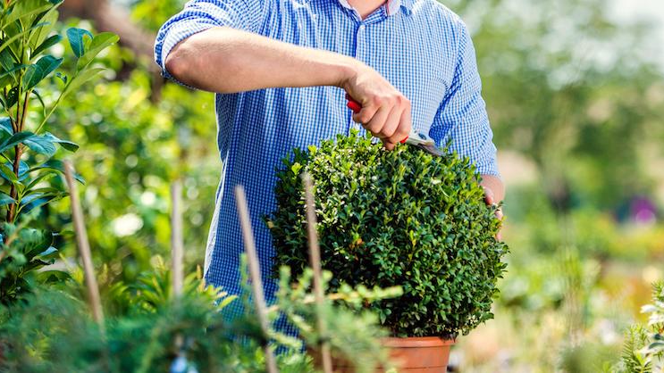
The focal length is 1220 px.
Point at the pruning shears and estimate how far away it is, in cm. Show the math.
Position in the image: (407, 140)
Endpoints: (345, 98), (443, 154)
Size in pixels = √((443 − 345)² + (154 − 98)²) = 113 px
Physical size ≈ 21.8 cm
Depth = focal length × physical size / size in pixels = 1220 × 21.8 / 113 = 235.4 cm
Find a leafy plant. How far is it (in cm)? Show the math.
Position in the image: (396, 230)
Endpoints: (285, 164), (496, 293)
Size in pixels = √((496 − 285)² + (293 − 164)²) = 247 px
Physical size ≈ 46.5 cm
Depth = focal length × physical size / size in pixels = 1220 × 46.5 / 247 = 229.7 cm
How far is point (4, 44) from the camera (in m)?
2.24
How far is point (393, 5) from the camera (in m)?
2.81
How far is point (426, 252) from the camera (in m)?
2.26
